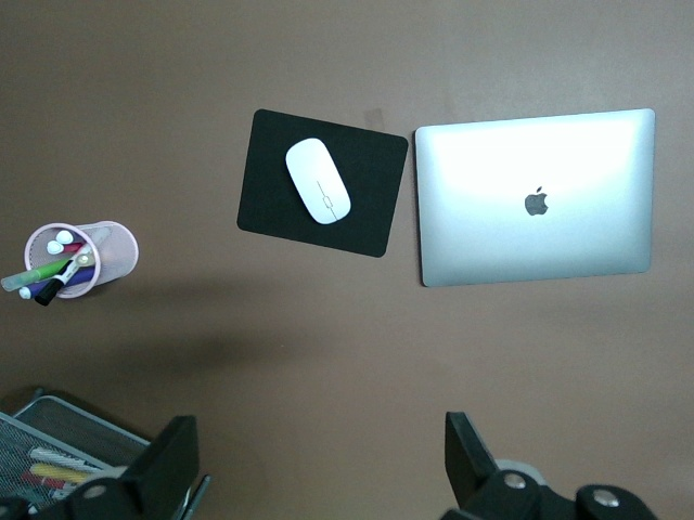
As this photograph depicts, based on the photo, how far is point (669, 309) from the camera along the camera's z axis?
22.37 inches

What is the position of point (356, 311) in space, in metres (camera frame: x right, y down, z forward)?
(0.008, 0.065, 0.584)

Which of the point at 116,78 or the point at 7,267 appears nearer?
the point at 116,78

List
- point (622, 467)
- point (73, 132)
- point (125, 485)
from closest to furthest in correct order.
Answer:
point (125, 485) < point (73, 132) < point (622, 467)

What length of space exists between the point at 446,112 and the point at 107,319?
0.548 m

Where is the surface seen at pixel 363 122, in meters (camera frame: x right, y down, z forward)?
(0.017, -0.184, 0.543)

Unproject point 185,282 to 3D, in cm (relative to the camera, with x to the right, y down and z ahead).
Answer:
(-22.9, 2.4, 58.5)

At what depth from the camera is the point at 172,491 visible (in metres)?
0.128

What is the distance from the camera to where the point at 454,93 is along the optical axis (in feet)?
1.752

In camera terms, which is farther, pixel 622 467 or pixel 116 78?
pixel 622 467

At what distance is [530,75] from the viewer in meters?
0.527

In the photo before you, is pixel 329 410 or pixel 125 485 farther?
pixel 329 410

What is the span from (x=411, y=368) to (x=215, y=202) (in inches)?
14.03

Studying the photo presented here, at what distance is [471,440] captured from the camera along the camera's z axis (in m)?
0.126

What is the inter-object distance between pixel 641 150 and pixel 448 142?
0.808ft

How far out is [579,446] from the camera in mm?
605

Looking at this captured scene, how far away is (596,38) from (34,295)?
2.423ft

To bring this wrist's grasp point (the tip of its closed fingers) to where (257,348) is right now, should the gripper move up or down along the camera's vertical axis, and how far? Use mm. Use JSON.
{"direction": "down", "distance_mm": 57}

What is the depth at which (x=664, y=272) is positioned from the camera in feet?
1.840

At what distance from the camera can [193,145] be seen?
21.86 inches

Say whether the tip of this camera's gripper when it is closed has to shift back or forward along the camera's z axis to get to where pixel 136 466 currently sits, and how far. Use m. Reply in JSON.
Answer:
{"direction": "back", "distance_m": 0.048}

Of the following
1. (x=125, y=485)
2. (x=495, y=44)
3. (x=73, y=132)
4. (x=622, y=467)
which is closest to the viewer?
(x=125, y=485)

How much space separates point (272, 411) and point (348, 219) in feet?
0.984

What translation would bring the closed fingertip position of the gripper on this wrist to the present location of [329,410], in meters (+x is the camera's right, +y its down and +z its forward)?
(-0.020, 0.149, 0.444)

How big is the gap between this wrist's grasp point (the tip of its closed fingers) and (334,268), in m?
0.415

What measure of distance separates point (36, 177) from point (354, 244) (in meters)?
0.444

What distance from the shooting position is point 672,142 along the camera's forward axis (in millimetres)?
534
